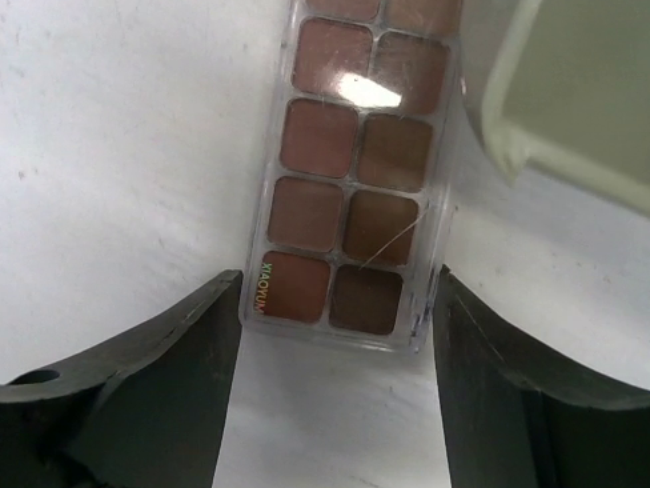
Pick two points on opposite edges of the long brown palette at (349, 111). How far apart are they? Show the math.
Real size ≈ 4.8 cm
Edges: (275, 99), (445, 127)
Size in pixels = sqrt((445 - 275)^2 + (127 - 99)^2) = 172 px
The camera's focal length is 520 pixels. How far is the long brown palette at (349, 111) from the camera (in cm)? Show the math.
Depth = focal length * real size / size in pixels = 520 * 4.8 / 172 = 14.5 cm
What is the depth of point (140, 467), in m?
0.078
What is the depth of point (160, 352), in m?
0.088
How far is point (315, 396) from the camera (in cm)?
16.2
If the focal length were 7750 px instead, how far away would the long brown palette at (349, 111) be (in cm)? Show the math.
Depth = focal length * real size / size in pixels = 7750 * 4.8 / 172 = 216.3 cm
